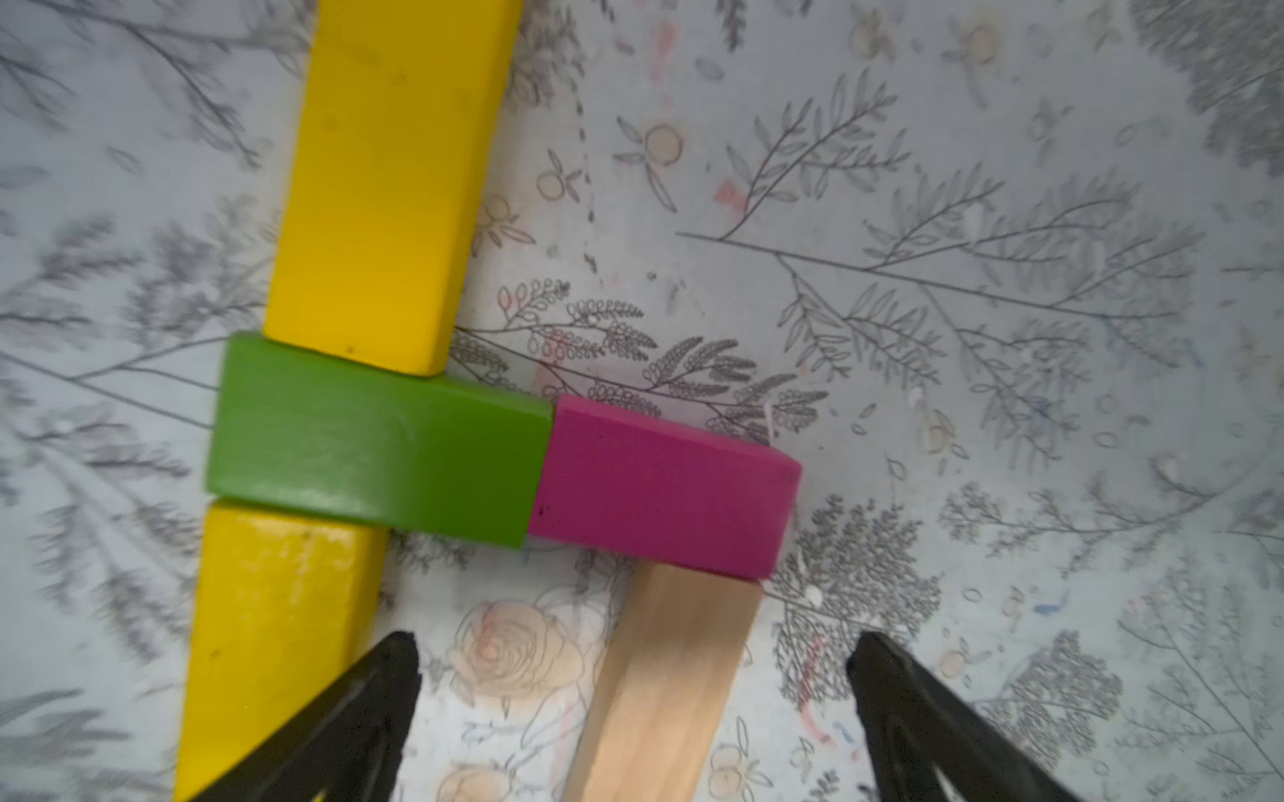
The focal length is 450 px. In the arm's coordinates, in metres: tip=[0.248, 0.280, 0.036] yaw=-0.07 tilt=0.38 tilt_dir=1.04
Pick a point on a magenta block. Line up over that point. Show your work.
Magenta block: pixel (668, 486)
Spot straight below the gripper: (627, 613)
Error right in the picture ≈ 0.008 m
Error up in the picture ≈ 0.031 m
Picture right, in the arm's axes = (cos(yaw), sin(yaw)) = (cos(-0.07), sin(-0.07)) = (0.998, -0.070)
Picture up, in the arm's axes = (-sin(yaw), cos(yaw)) = (0.070, 0.998)
Move = error right × picture right + error up × picture up = 0.008 × (0.998, -0.070) + 0.031 × (0.070, 0.998) = (0.010, 0.030) m
New position = tip + move = (0.248, 0.280) + (0.010, 0.030) = (0.258, 0.310) m
Distance to move = √(0.010² + 0.030²) = 0.032 m
Lined up to begin with (within 0.02 m)? 0.032 ≥ 0.02, so no
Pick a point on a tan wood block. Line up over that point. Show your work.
Tan wood block: pixel (668, 681)
Spot straight below the gripper: (627, 613)
Error right in the picture ≈ 0.010 m
Error up in the picture ≈ -0.017 m
Picture right, in the arm's axes = (cos(yaw), sin(yaw)) = (cos(-0.07), sin(-0.07)) = (0.998, -0.070)
Picture up, in the arm's axes = (-sin(yaw), cos(yaw)) = (0.070, 0.998)
Move = error right × picture right + error up × picture up = 0.010 × (0.998, -0.070) + (-0.017) × (0.070, 0.998) = (0.009, -0.018) m
New position = tip + move = (0.248, 0.280) + (0.009, -0.018) = (0.257, 0.262) m
Distance to move = √(0.009² + (-0.018)²) = 0.02012 m
Lined up to begin with (within 0.02 m)? 0.02012 ≥ 0.02, so no
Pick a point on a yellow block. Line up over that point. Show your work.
Yellow block: pixel (387, 186)
Spot straight below the gripper: (627, 613)
Error right in the picture ≈ -0.046 m
Error up in the picture ≈ 0.088 m
Picture right, in the arm's axes = (cos(yaw), sin(yaw)) = (cos(-0.07), sin(-0.07)) = (0.998, -0.070)
Picture up, in the arm's axes = (-sin(yaw), cos(yaw)) = (0.070, 0.998)
Move = error right × picture right + error up × picture up = -0.046 × (0.998, -0.070) + 0.088 × (0.070, 0.998) = (-0.040, 0.091) m
New position = tip + move = (0.248, 0.280) + (-0.040, 0.091) = (0.208, 0.371) m
Distance to move = √((-0.040)² + 0.091²) = 0.099 m
Lined up to begin with (within 0.02 m)? 0.099 ≥ 0.02, so no
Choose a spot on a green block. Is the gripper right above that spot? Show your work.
Green block: pixel (374, 437)
Spot straight below the gripper: (627, 613)
Error right in the picture ≈ -0.052 m
Error up in the picture ≈ 0.043 m
Picture right, in the arm's axes = (cos(yaw), sin(yaw)) = (cos(-0.07), sin(-0.07)) = (0.998, -0.070)
Picture up, in the arm's axes = (-sin(yaw), cos(yaw)) = (0.070, 0.998)
Move = error right × picture right + error up × picture up = -0.052 × (0.998, -0.070) + 0.043 × (0.070, 0.998) = (-0.049, 0.047) m
New position = tip + move = (0.248, 0.280) + (-0.049, 0.047) = (0.199, 0.327) m
Distance to move = √((-0.049)² + 0.047²) = 0.068 m
Lined up (within 0.02 m)? 0.068 ≥ 0.02, so no
